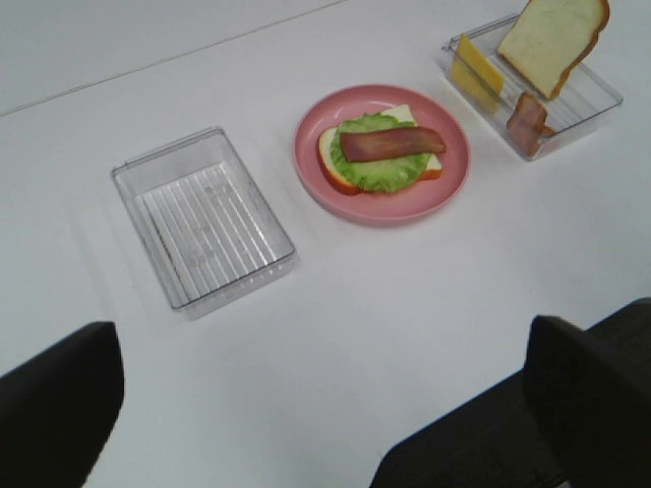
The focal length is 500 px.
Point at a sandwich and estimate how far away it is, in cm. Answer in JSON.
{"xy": [376, 153], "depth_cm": 58.1}
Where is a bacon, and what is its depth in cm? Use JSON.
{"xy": [403, 141], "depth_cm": 58.9}
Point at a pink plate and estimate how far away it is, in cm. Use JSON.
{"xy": [371, 208], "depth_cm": 57.6}
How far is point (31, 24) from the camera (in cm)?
71.9
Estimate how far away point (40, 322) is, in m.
0.51
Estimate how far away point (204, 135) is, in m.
0.57
